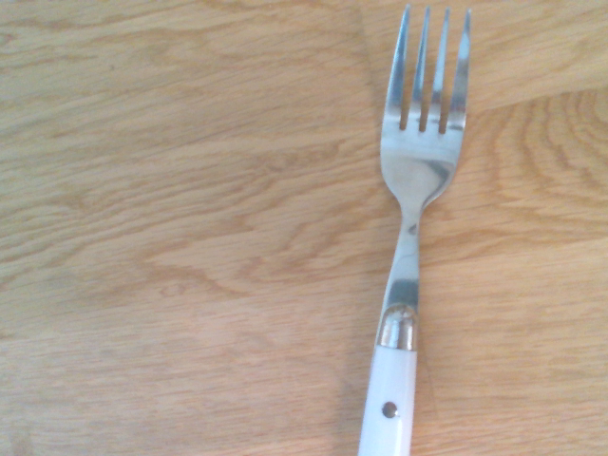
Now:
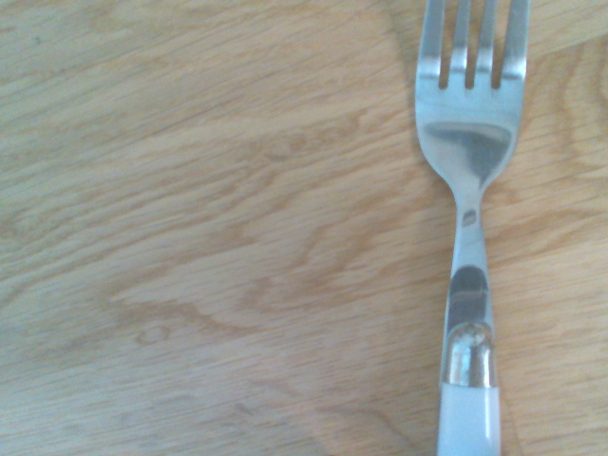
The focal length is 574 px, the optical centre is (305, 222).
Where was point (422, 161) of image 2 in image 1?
[382, 182]
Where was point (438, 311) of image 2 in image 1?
[383, 294]
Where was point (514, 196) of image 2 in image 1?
[449, 214]
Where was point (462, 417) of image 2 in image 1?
[384, 369]
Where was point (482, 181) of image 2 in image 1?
[424, 201]
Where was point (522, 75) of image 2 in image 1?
[462, 126]
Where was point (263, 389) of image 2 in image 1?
[247, 339]
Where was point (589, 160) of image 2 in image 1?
[509, 192]
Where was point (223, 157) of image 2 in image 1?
[237, 165]
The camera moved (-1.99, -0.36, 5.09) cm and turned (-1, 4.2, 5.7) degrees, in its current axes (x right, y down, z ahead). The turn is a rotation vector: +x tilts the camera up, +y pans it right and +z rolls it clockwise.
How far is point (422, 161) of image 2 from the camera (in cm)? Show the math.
Same point in image 1: (382, 182)
Lens distortion: small
Corrected for the turn = (382, 182) rotated by (1, -4.2, -5.7) degrees = (335, 167)
Shift in x = 335 - 422 = -87 px
Pixels from centre = 335 - 305 = 30 px
Depth = (focal length · move right - pixels from centre · move ahead) / shift = (574 · (-1.99) - 30 · 5.09) / (-87) = (-1142.26 - 152.7) / (-87) = -1294.96 / (-87) = 14.9 cm
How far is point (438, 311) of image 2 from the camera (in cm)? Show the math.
Same point in image 1: (383, 294)
Lens distortion: small
Corrected for the turn = (383, 294) rotated by (1, -4.2, -5.7) degrees = (347, 277)
Shift in x = 347 - 438 = -91 px
Pixels from centre = 347 - 305 = 42 px
Depth = (focal length · move right - pixels from centre · move ahead) / shift = (574 · (-1.99) - 42 · 5.09) / (-91) = (-1142.26 - 213.78) / (-91) = -1356.04 / (-91) = 14.9 cm
